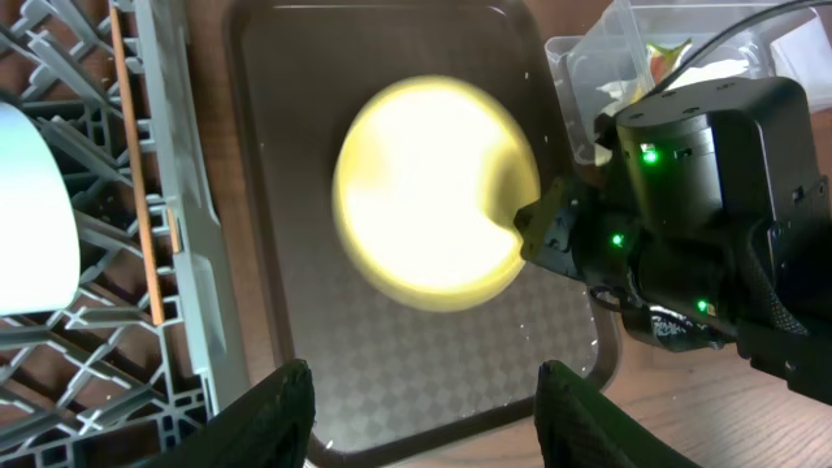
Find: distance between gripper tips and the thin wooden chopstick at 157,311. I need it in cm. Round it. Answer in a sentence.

The Euclidean distance from the gripper fingertips to the thin wooden chopstick at 157,311 is 26 cm.

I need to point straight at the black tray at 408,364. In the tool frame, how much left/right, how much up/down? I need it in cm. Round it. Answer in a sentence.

The in-plane displacement from the gripper axis to the black tray at 408,364 amounts to 1 cm left and 18 cm down.

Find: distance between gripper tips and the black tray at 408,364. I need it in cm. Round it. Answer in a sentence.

The Euclidean distance from the gripper fingertips to the black tray at 408,364 is 26 cm.

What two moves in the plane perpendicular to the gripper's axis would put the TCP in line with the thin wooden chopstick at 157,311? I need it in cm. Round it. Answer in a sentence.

The in-plane displacement from the gripper axis to the thin wooden chopstick at 157,311 amounts to 18 cm left and 10 cm down.

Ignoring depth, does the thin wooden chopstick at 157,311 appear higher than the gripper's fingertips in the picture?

Yes.

